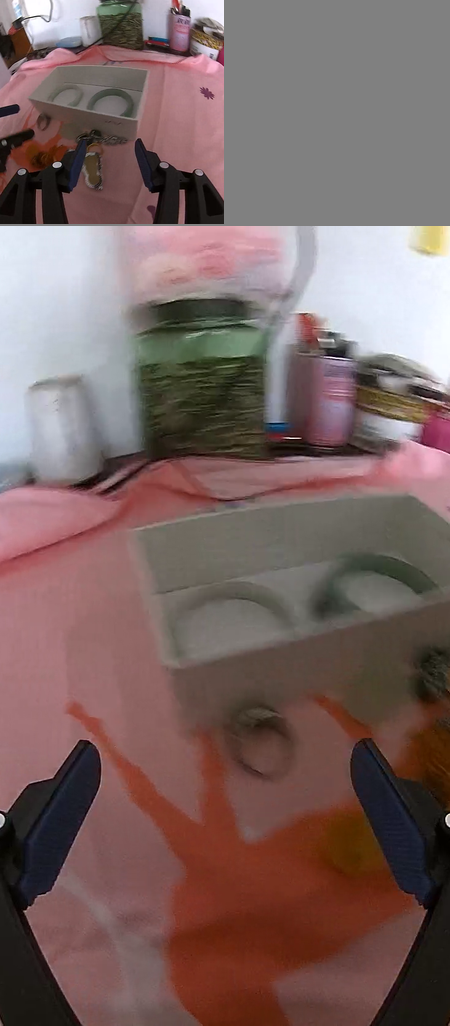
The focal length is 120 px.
Input: Between the white roll at (89, 30) and the pink pen cup at (179, 35), how far is it in mm? Reply in plain English.
Output: Close to 286 millimeters.
Input: Let me know the depth of the white roll at (89, 30). Give it in mm. Reply in plain English.
Output: The depth is 342 millimeters.
Input: I need to know which of the pink pen cup at (179, 35) and the pink cloth at (201, 132) is farther from the camera. Reply in plain English.
Output: It's the pink pen cup.
Input: what is distance of the gold heart-shaped pendant at (92, 173) to the camera
Give it in mm. Reply in plain English.
Output: The gold heart-shaped pendant at (92, 173) sits about 131 millimeters away.
Input: Tell me the distance between the camera and the white open box at (121, 123). Give it in mm. Reply in plain English.
Output: Roughly 131 millimeters from the viewpoint.
Input: What is the depth value of the point at (80, 123) in mm? Reply in plain English.
Output: It's about 169 millimeters away.
Input: what is distance of the point at (192, 150) to the camera
Give it in mm. Reply in plain English.
Output: About 128 millimeters.
